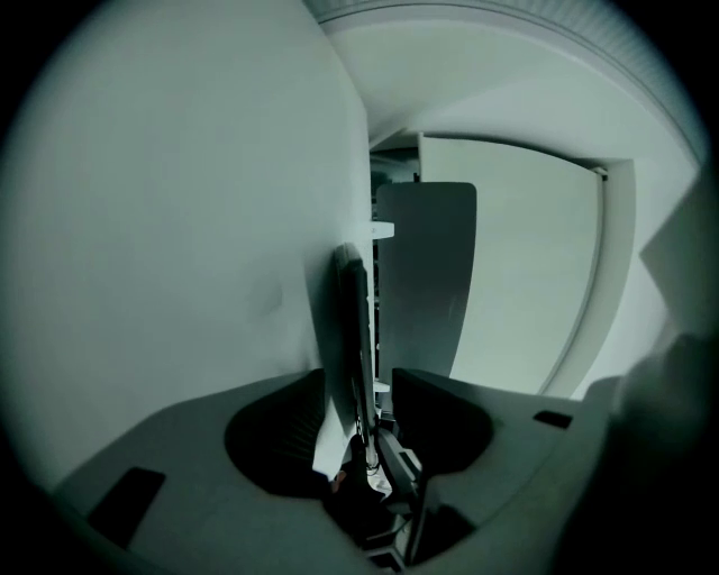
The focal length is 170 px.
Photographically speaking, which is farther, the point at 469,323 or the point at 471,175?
the point at 469,323

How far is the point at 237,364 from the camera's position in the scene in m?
0.066

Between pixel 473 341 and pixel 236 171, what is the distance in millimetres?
753

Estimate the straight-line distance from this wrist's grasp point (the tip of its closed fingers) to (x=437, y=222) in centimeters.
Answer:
33.1

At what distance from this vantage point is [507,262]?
0.444 metres

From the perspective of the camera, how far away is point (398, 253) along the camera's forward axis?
37.8 cm

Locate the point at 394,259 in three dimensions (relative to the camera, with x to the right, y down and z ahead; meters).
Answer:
(0.081, -0.063, 0.385)

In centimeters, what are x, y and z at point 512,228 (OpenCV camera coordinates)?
(47.5, -18.2, 40.6)

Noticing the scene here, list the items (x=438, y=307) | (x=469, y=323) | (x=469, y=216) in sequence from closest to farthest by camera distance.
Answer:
(x=469, y=216), (x=438, y=307), (x=469, y=323)

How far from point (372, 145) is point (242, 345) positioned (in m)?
0.737

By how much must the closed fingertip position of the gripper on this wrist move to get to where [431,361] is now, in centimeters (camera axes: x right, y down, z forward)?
(19.7, 15.7, 32.8)

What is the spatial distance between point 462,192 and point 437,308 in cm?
26.6

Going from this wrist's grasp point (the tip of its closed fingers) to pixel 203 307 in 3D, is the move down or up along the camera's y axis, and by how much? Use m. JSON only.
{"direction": "up", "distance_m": 0.046}

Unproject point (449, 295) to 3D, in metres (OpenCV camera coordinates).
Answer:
(0.211, 0.021, 0.370)

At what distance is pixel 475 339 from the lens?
1.833 feet

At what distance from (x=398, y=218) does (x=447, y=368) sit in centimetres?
43.1

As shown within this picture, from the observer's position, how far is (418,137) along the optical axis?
0.394 m

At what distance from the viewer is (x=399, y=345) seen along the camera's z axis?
1.488ft

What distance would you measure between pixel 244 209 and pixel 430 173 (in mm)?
539

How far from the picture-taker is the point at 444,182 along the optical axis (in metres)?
0.298

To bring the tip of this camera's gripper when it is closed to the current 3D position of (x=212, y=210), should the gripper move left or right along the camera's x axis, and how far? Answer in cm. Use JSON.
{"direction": "left", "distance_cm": 6.6}

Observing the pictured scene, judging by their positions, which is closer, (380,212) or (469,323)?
(380,212)

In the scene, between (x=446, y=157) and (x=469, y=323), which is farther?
(x=469, y=323)

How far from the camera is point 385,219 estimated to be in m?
0.362

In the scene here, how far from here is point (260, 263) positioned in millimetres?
81

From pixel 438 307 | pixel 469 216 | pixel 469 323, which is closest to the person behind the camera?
pixel 469 216

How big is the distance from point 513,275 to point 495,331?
220mm
